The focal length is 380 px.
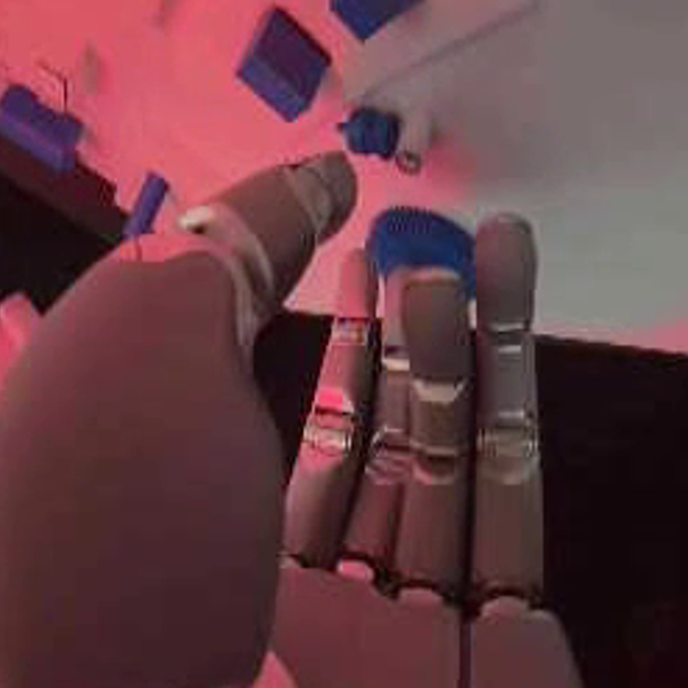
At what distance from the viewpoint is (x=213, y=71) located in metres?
0.120

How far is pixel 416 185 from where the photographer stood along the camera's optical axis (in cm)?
14.4

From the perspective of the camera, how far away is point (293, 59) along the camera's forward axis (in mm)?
90

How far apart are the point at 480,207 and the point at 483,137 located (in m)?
0.032

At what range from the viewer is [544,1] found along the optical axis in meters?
0.069

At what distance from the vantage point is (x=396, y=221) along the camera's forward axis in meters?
0.159

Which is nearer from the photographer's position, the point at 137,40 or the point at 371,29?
the point at 371,29

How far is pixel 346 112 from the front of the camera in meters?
0.120

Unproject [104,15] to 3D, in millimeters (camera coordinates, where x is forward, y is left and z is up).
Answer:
(103, 85, 103)

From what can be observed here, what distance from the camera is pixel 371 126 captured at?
115 mm

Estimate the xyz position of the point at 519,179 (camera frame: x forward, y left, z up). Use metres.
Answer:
(0.120, -0.062, 0.044)

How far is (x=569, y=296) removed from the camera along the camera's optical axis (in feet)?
0.541

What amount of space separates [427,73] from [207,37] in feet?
0.239

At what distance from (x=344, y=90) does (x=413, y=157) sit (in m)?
0.027

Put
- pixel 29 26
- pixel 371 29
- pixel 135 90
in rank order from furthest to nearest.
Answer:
pixel 135 90
pixel 29 26
pixel 371 29

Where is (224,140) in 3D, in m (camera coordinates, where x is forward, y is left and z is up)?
(0.162, 0.054, 0.078)

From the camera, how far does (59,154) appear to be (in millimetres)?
183

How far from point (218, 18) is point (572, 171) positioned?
0.118 metres

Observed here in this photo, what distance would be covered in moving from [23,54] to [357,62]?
0.152 metres

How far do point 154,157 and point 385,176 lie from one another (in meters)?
0.145

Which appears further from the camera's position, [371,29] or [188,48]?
[188,48]

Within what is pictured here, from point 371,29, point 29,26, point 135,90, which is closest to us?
point 371,29
